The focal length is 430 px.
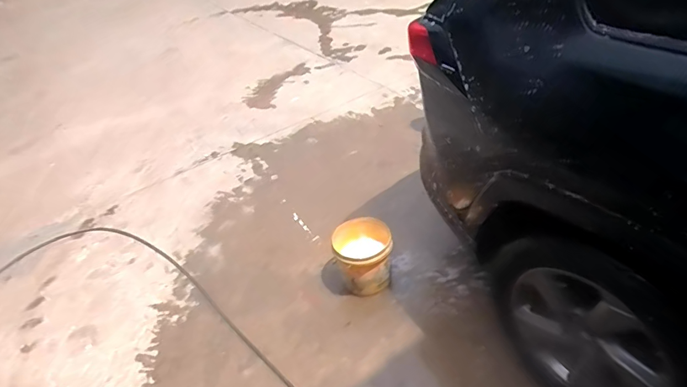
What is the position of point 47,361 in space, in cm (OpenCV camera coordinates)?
(-122.5, 69.3, 178.8)

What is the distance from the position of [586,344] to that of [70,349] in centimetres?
197.3

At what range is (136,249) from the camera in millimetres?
2225

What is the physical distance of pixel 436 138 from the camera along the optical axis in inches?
61.01

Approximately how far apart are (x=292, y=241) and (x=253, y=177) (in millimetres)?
659

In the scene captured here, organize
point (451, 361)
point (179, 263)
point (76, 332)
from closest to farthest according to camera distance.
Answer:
1. point (451, 361)
2. point (76, 332)
3. point (179, 263)

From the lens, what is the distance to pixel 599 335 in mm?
1250

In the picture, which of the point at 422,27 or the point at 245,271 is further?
the point at 245,271

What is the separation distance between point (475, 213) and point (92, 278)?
1.848m

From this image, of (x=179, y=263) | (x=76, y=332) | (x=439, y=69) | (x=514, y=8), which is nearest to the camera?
(x=514, y=8)

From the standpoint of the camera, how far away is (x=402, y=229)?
2.256 meters

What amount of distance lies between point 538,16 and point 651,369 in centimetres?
98.2

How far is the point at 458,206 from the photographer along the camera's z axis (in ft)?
5.165

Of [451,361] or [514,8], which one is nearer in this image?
[514,8]

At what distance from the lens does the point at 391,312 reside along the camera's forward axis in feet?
6.005

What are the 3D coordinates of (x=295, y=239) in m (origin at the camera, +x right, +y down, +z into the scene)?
(-0.245, 0.237, 2.222)

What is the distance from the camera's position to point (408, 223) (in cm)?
228.3

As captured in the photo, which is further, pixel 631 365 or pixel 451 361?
pixel 451 361

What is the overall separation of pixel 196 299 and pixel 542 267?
1451 millimetres

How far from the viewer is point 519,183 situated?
1.177 meters

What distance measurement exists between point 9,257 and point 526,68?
2.544 metres

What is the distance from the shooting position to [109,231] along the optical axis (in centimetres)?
242.4

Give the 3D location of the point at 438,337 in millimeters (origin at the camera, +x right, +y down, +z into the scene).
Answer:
(374, 565, 1698)
